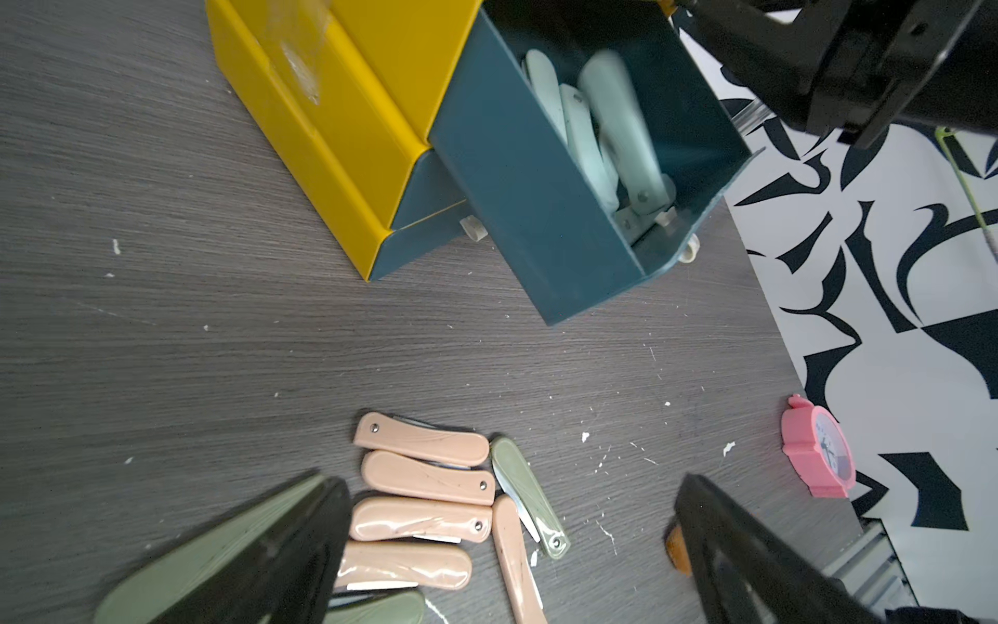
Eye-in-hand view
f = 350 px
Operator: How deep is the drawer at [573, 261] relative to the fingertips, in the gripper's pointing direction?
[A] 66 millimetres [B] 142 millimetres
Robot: A
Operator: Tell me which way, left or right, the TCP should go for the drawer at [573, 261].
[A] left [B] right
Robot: B
